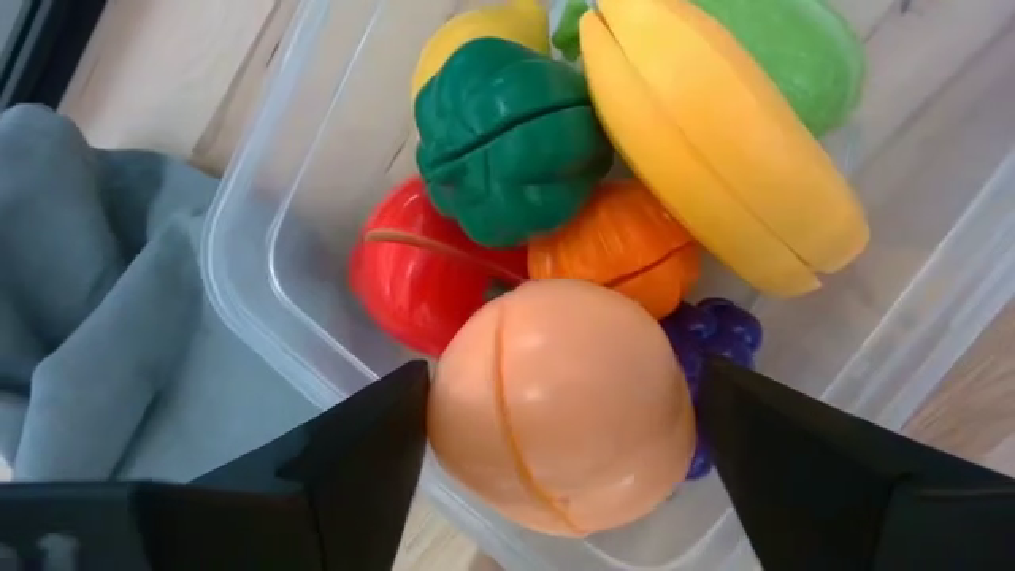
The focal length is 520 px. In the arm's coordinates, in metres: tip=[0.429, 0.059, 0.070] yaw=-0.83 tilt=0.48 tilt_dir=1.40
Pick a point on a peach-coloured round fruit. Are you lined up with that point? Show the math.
Peach-coloured round fruit: at (562, 413)
Spot straight below the gripper: (560, 380)
Error right in the image ≈ 0.005 m
Error up in the image ≈ -0.003 m
Image right, in the arm's axes = (cos(yaw), sin(yaw)) = (cos(-0.83), sin(-0.83)) = (0.675, -0.738)
Image up, in the arm's axes = (-sin(yaw), cos(yaw)) = (0.738, 0.675)
Move = error right · image right + error up · image up = 0.005 · (0.675, -0.738) + (-0.003) · (0.738, 0.675) = (0.001, -0.006) m
New position = tip + move = (0.429, 0.059) + (0.001, -0.006) = (0.430, 0.053) m
Distance to move = √(0.001² + (-0.006)²) = 0.006 m
Lined up (within 0.02 m)? 0.006 < 0.02, so yes
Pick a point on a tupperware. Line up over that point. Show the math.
Tupperware: at (868, 340)
Spot straight below the gripper: (560, 380)
Error right in the image ≈ 0.079 m
Error up in the image ≈ 0.004 m
Image right, in the arm's axes = (cos(yaw), sin(yaw)) = (cos(-0.83), sin(-0.83)) = (0.675, -0.738)
Image up, in the arm's axes = (-sin(yaw), cos(yaw)) = (0.738, 0.675)
Move = error right · image right + error up · image up = 0.079 · (0.675, -0.738) + 0.004 · (0.738, 0.675) = (0.056, -0.056) m
New position = tip + move = (0.429, 0.059) + (0.056, -0.056) = (0.485, 0.003) m
Distance to move = √(0.056² + (-0.056)²) = 0.079 m
Lined up before the move (within 0.02 m)? 0.079 ≥ 0.02, so no
